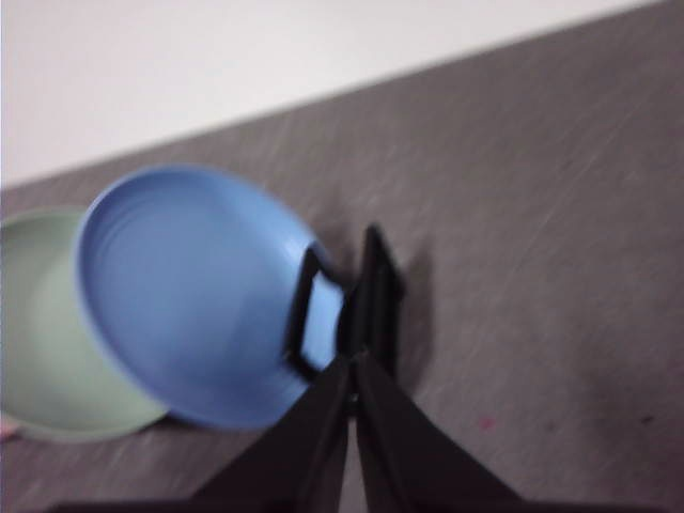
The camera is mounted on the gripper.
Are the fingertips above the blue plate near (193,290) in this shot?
No.
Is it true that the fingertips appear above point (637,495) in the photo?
Yes.
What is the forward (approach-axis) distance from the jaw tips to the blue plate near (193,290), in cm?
I'd say 20.6 centimeters.
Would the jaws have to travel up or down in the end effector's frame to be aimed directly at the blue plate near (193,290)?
You'd move down.
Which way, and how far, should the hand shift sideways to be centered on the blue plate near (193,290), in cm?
11.1 centimeters left, approximately.
